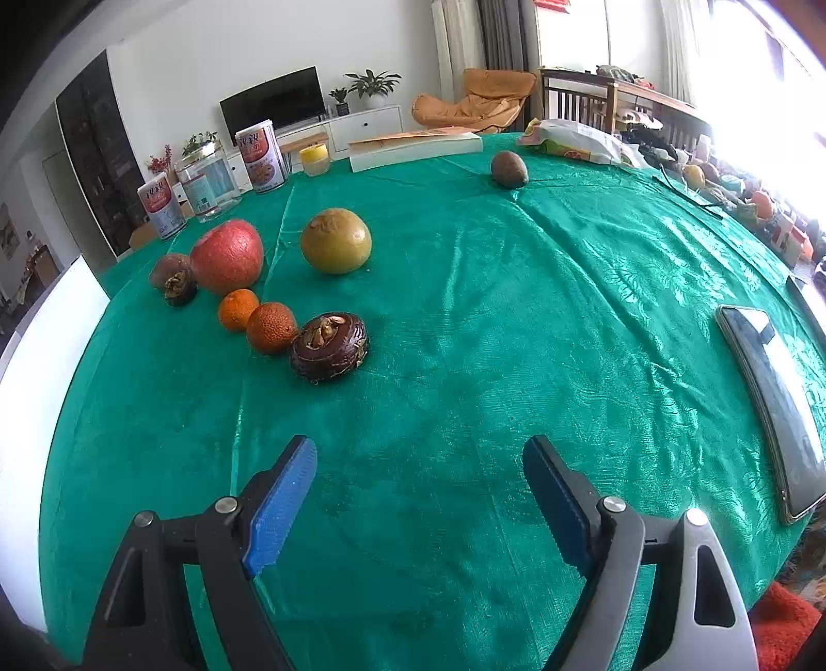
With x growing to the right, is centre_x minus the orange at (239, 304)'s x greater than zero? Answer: yes
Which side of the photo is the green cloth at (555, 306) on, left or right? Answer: right
